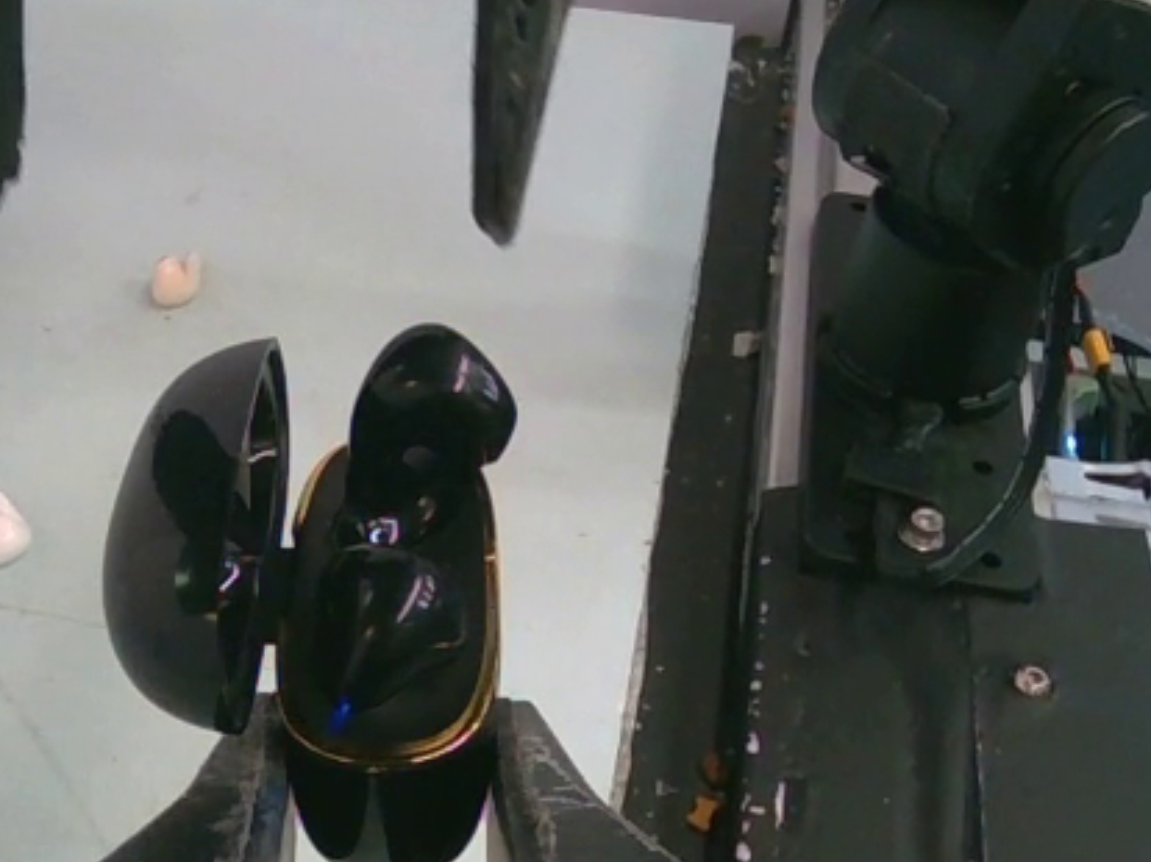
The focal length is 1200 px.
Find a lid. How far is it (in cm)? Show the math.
Pixel: (198, 504)
Endpoints: (114, 514), (278, 541)
Size in pixels = sqrt((278 - 114)^2 + (541 - 514)^2) = 166 px
Real size: about 1.7 cm
Distance = focal length * real size / size in pixels = 1200 * 1.7 / 166 = 12.3 cm
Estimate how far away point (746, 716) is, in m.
0.330
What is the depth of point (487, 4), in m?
0.118
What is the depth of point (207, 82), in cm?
55.6
